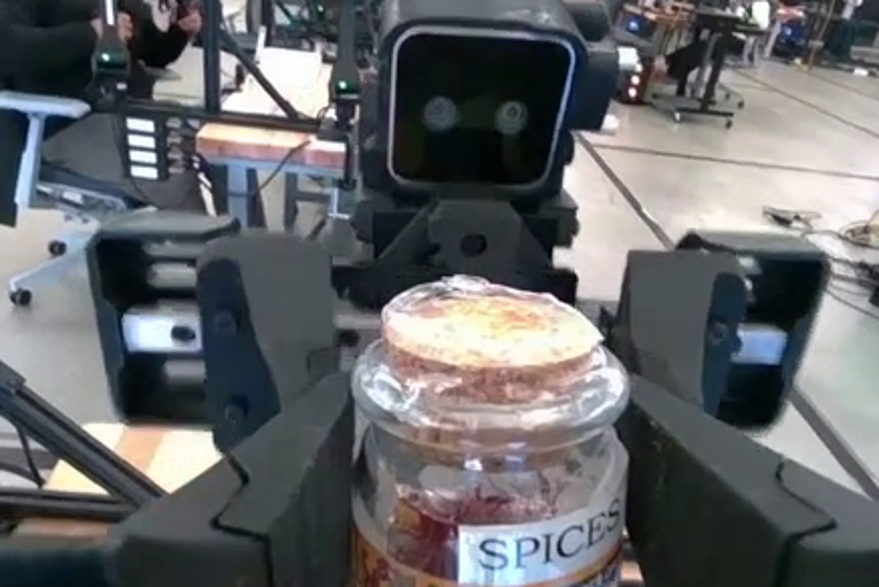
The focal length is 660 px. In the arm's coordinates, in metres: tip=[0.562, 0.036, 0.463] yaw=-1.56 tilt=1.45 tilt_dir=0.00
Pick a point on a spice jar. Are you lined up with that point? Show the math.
Spice jar: pixel (488, 521)
Going straight down, the gripper lands at: (489, 406)
Offset right in the image ≈ -0.003 m
Offset up in the image ≈ -0.029 m
Image right, in the arm's axes = (cos(yaw), sin(yaw)) = (cos(-1.56), sin(-1.56)) = (0.011, -1.000)
Image up, in the arm's axes = (-sin(yaw), cos(yaw)) = (1.000, 0.011)
Move = offset right × image right + offset up × image up = -0.003 × (0.011, -1.000) + (-0.029) × (1.000, 0.011) = (-0.029, 0.003) m
New position = tip + move = (0.562, 0.036) + (-0.029, 0.003) = (0.533, 0.039) m
Distance to move = √((-0.029)² + 0.003²) = 0.029 m
Lined up (within 0.02 m)? 0.029 ≥ 0.02, so no
